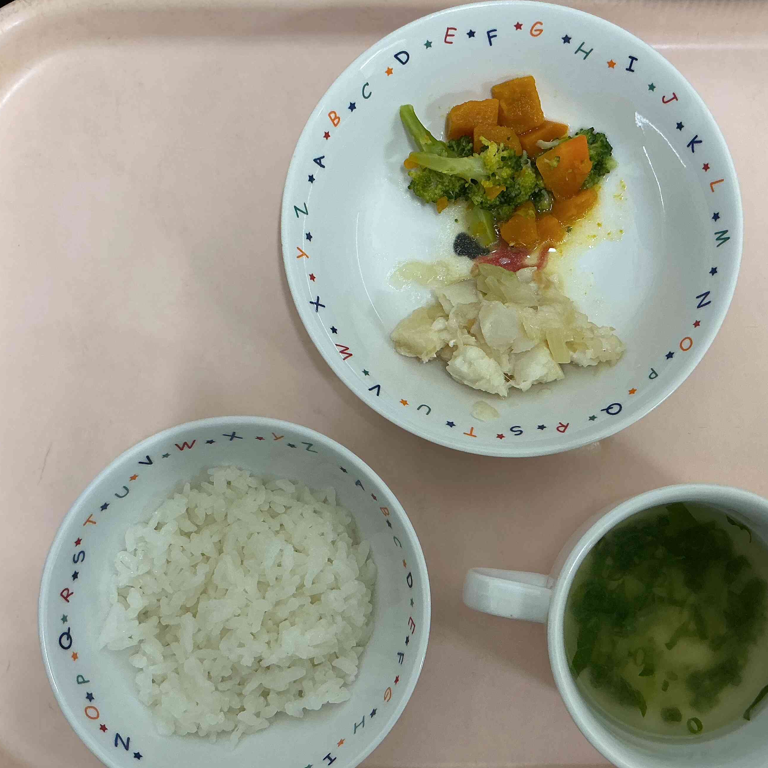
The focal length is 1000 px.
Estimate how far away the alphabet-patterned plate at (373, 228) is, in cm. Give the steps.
Endpoints: (280, 228), (741, 228)
Actual span ≈ 15.6 cm
Span in pixels = 741 - 280 = 461 px
Distance = focal length · actual span / span in pixels = 1000 · 15.6 / 461 = 33.8 cm
